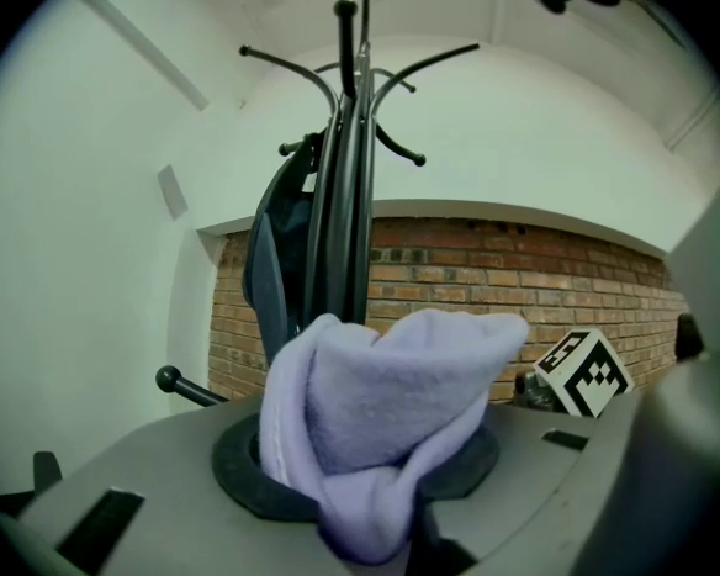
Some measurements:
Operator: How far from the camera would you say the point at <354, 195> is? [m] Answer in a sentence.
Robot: The distance from the camera to the point at <354, 195> is 0.159 m.
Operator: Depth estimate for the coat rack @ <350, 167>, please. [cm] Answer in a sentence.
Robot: From where the picture was taken, the coat rack @ <350, 167> is about 16.0 cm away.
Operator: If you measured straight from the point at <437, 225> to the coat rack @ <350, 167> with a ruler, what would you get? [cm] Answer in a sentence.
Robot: The actual distance between the point at <437, 225> and the coat rack @ <350, 167> is close to 49.3 cm.
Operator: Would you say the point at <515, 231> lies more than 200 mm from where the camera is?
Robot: Yes.
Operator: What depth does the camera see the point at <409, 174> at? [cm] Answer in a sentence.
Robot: From where the picture was taken, the point at <409, 174> is about 45.1 cm away.
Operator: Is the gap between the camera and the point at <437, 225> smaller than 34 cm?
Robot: No.
